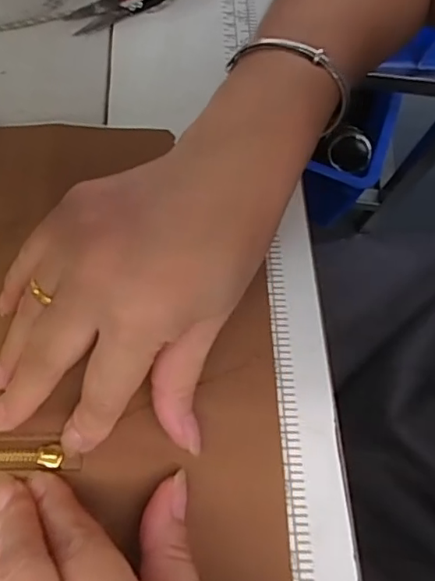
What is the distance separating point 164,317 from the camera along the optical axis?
7.51 inches

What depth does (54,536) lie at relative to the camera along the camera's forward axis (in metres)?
0.208

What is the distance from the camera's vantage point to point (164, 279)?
18.9 centimetres

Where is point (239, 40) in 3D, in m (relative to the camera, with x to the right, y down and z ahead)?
(0.015, -0.163, 0.327)

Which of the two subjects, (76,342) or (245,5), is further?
(245,5)

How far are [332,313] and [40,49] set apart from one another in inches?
11.64

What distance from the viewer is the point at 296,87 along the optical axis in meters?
0.227

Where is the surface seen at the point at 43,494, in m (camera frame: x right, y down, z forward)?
(-0.071, 0.080, 0.228)

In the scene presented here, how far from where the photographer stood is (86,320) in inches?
7.90

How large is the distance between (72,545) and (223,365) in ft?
0.318

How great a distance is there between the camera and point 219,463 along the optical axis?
25.4 centimetres

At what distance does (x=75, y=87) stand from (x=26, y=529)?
0.748 ft

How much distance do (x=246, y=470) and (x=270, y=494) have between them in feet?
0.044

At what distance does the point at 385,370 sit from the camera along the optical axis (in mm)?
436

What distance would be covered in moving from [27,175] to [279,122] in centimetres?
14.1

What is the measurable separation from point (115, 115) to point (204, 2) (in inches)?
4.31

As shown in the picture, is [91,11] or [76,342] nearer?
[76,342]

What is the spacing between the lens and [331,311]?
1.459 ft

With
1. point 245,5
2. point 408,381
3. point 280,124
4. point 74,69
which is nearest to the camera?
point 280,124

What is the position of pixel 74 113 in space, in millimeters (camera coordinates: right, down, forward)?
(-84, -104, 295)

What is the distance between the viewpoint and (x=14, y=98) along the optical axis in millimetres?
296

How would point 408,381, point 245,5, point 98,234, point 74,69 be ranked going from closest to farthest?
point 98,234, point 74,69, point 245,5, point 408,381

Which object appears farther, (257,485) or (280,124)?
(257,485)
